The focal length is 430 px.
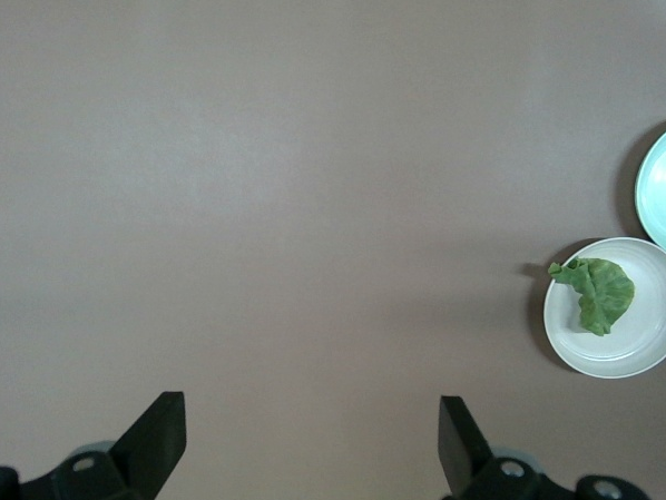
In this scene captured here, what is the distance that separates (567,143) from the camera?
57.9cm

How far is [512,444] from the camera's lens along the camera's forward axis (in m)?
0.63

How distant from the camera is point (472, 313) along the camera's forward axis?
2.008ft

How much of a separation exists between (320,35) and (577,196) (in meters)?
0.41

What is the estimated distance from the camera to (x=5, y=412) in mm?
656

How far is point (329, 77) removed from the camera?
22.88 inches

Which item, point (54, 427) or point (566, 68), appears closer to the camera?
point (566, 68)

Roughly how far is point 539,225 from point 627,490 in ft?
1.82

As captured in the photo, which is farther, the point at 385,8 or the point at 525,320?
the point at 525,320

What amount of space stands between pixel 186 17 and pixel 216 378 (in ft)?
1.66

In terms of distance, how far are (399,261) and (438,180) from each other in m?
0.12

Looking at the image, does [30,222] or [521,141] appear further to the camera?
[30,222]

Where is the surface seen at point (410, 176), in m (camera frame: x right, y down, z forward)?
(0.106, -0.101, 0.593)

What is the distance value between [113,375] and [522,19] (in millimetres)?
764

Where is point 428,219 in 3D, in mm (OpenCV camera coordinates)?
(132, -42, 599)

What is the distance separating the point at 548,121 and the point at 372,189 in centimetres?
25.4

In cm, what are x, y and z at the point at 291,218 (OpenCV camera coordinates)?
(-5.8, -4.3, 60.6)

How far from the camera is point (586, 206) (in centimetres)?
58.8

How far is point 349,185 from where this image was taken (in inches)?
23.52

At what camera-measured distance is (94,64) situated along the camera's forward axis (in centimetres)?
59.1

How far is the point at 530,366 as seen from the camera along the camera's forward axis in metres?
0.62
